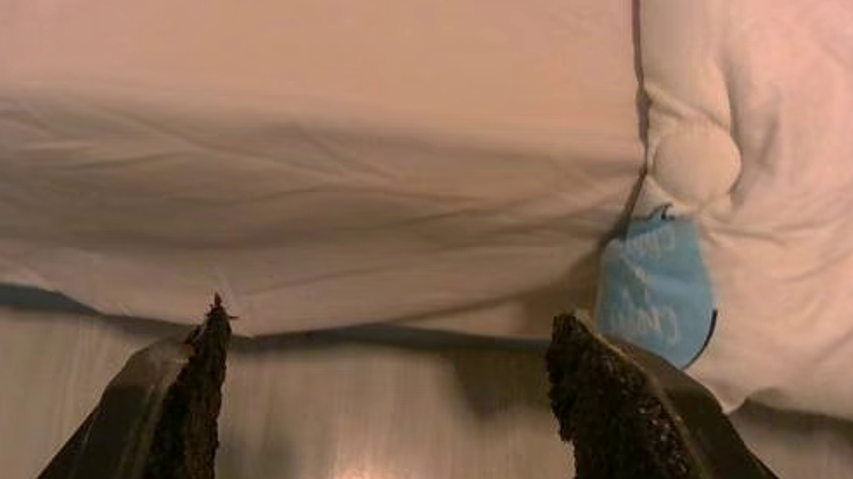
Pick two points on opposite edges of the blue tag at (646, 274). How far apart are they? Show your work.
True size: about 6.1 cm
Edge pixels: (603, 254), (717, 308)
Size in the image = sqrt((717 - 603)^2 + (308 - 254)^2) = 126 px
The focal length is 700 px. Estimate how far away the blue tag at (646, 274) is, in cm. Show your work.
Distance from the camera = focal length * true size / size in the image = 700 * 6.1 / 126 = 33.9 cm
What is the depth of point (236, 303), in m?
0.487
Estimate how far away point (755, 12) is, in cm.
30.8
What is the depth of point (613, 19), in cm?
34.6
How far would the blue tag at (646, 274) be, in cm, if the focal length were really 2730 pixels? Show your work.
Distance from the camera = focal length * true size / size in the image = 2730 * 6.1 / 126 = 132.2 cm
